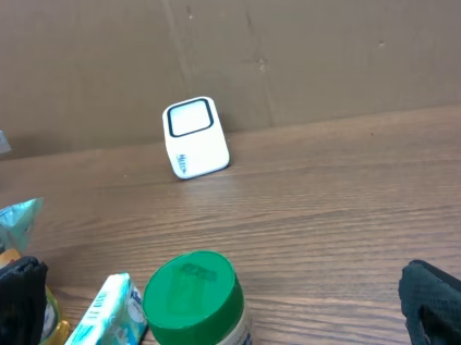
Along the line the hand is pointing, how far ahead of the fingertips does the green-lidded jar @ (195,306) lie? In inches, please.
Answer: Approximately 3.5 in.
Report the horizontal and vertical correction that brings the gripper in line with the green-lidded jar @ (195,306). In inches, please.
Answer: 0.9 in left and 4.4 in down in the tool frame.
